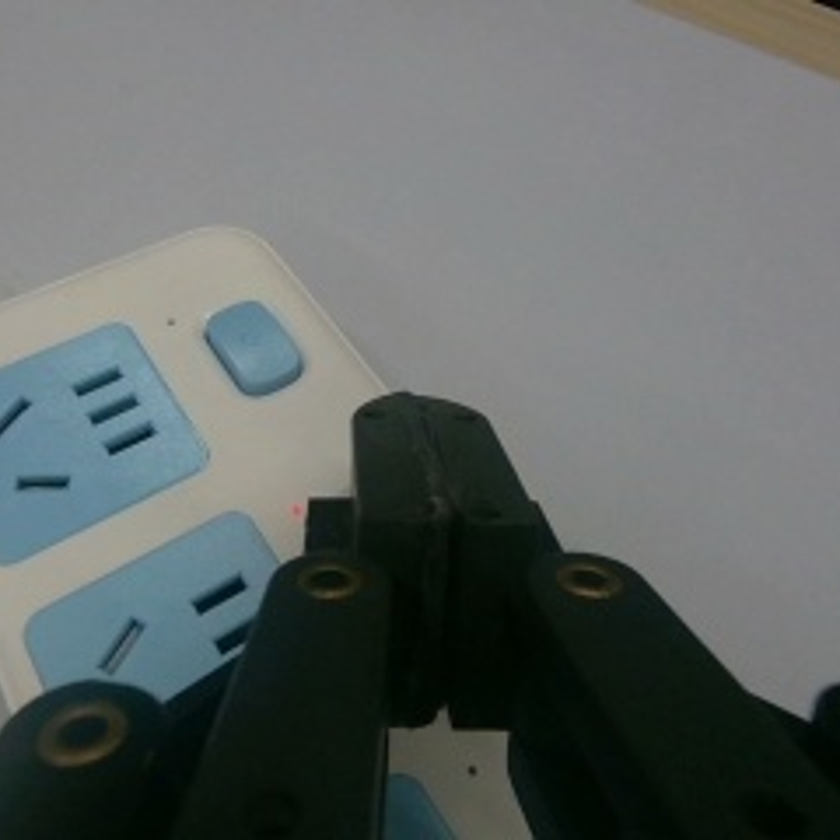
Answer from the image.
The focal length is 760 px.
Operator: Can I get the width of the small blue switch in centimeters?
Robot: 1.2 cm or so.
Operator: How far back from the lens is the small blue switch in centimeters?
Robot: About 12.8 cm from the camera.
